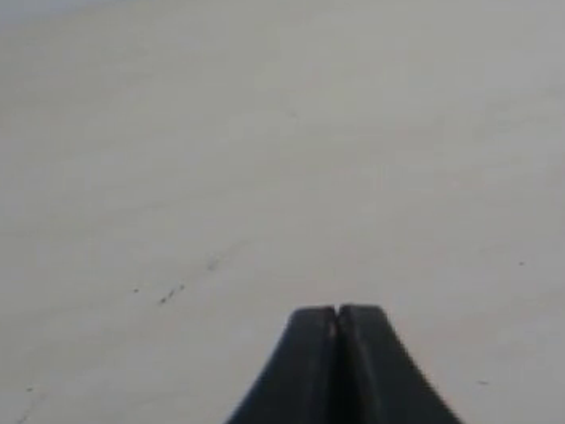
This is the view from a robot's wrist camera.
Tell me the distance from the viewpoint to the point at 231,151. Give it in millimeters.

approx. 465 mm

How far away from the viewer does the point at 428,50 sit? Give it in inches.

approx. 20.1 in

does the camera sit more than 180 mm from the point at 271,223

yes

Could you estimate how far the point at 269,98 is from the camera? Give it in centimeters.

approx. 50.2 cm

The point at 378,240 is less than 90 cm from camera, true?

yes

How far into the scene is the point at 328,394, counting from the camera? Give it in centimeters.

approx. 9.3 cm

